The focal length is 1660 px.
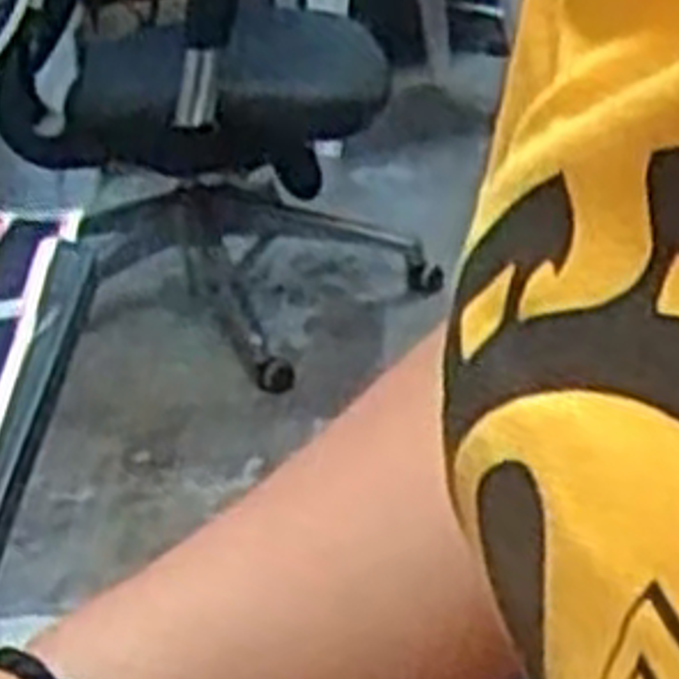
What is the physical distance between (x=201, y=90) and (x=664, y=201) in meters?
1.958

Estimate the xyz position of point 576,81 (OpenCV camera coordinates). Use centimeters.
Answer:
(4.1, -4.5, 29.1)

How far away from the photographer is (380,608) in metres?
0.402

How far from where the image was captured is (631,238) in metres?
0.247

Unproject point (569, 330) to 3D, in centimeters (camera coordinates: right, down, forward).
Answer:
(3.5, -0.1, 25.7)

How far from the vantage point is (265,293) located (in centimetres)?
244.0

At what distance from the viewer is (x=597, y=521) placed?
0.227 m

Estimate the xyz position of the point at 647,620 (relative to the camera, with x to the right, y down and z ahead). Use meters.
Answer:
(0.038, 0.035, 0.206)

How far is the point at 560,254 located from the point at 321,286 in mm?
2243

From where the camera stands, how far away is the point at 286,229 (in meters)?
2.568

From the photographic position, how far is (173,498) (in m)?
2.021

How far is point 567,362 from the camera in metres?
0.254

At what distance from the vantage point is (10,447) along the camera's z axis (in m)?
0.606

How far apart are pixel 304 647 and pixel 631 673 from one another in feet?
0.651

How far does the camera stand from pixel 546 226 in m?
0.269
